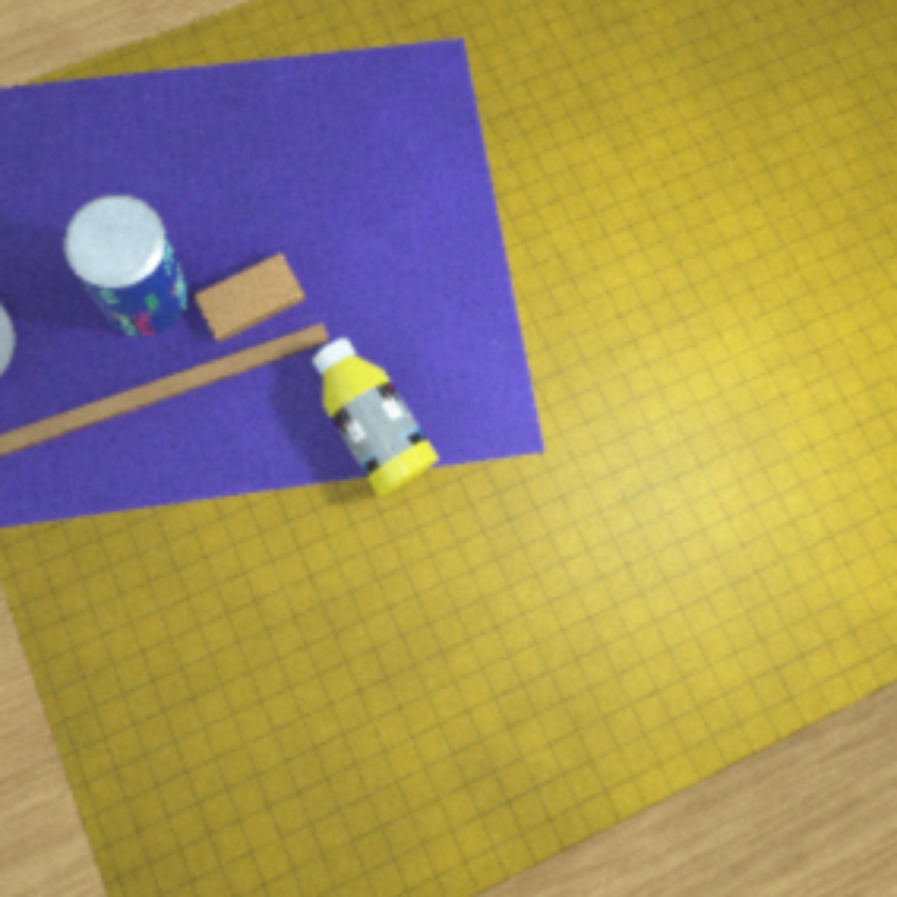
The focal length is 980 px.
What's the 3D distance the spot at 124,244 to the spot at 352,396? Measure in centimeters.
19 centimeters
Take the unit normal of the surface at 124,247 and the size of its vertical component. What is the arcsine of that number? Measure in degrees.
90 degrees
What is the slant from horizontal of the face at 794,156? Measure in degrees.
0 degrees
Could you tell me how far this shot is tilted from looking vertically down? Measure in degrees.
13 degrees
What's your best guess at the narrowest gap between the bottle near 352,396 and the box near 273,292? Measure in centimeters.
5 centimeters
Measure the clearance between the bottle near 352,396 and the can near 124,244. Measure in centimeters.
11 centimeters
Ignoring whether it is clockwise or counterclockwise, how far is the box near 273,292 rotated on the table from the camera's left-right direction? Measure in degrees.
30 degrees
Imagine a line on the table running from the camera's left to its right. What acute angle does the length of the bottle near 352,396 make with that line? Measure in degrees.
58 degrees
